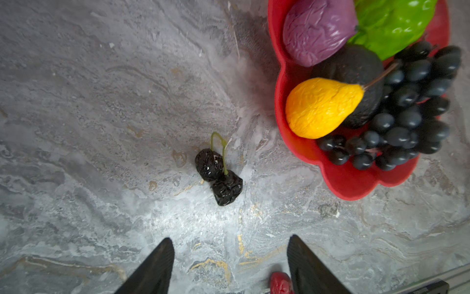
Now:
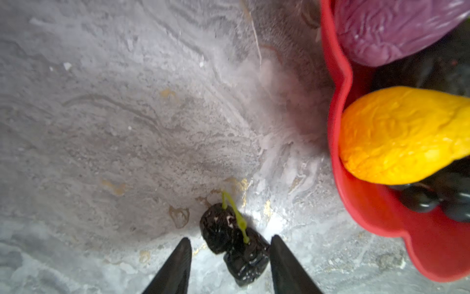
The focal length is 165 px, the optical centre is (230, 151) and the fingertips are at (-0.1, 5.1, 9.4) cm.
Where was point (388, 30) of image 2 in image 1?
[307, 44]
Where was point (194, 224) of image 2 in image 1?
[189, 165]
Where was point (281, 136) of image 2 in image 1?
[251, 109]
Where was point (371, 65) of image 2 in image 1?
[305, 65]
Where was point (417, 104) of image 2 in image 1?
[322, 86]
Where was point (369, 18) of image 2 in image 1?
[298, 37]
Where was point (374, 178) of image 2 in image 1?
[304, 131]
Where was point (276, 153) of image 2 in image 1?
[248, 120]
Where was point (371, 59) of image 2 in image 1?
[303, 61]
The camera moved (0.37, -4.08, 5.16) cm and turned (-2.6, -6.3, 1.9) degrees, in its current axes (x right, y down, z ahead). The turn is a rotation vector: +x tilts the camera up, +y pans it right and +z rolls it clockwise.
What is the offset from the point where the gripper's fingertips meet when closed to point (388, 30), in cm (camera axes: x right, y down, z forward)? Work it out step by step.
In image 1: (307, 44)
Lens distortion: small
Corrected for the turn = (307, 44) rotated by (2.6, 6.3, -1.9) degrees = (329, 23)
Shift in x = 329 - 388 = -59 px
Pixels from centre = 329 - 230 = 99 px
Depth = (focal length × move right - pixels from centre × move ahead) / shift = (165 × 0.37 - 99 × 5.16) / (-59) = (61.05 - 510.84) / (-59) = -449.79 / (-59) = 7.6 cm
Right of the camera ≈ 7.3 cm
Down from the camera ≈ -5.2 cm
Offset = (right, down, depth) - fingertips = (7.3, -5.2, 7.6) - (-0.1, 5.1, 9.4) = (7.4, -10.3, -1.8) cm
Is that point where the fingertips would close? no
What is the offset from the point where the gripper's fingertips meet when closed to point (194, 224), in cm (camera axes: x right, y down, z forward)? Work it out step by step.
In image 1: (189, 165)
Lens distortion: small
Corrected for the turn = (189, 165) rotated by (2.6, 6.3, -1.9) degrees = (208, 158)
Shift in y = 158 - 224 = -66 px
Pixels from centre = 158 - 151 = 7 px
Depth = (focal length × move down - pixels from centre × move ahead) / shift = (165 × (-4.08) - 7 × 5.16) / (-66) = (-673.2 - 36.12) / (-66) = -709.32 / (-66) = 10.7 cm
Right of the camera ≈ -2.3 cm
Down from the camera ≈ 4.4 cm
Offset = (right, down, depth) - fingertips = (-2.3, 4.4, 10.7) - (-0.1, 5.1, 9.4) = (-2.2, -0.7, 1.3) cm
Is that point where the fingertips would close? maybe
